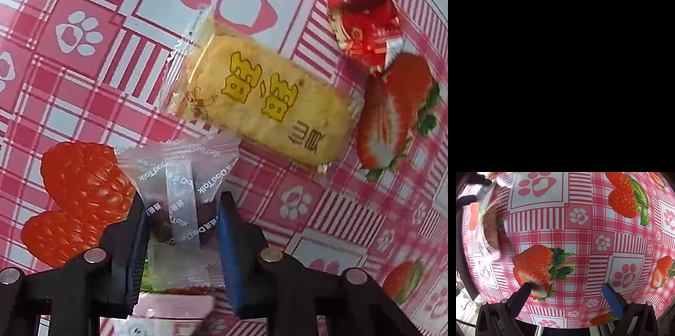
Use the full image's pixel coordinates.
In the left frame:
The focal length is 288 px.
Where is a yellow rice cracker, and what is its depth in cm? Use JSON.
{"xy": [260, 95], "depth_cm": 10.7}
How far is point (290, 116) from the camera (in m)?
0.110
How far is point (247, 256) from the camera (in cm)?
7.8
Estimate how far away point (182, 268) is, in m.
0.116
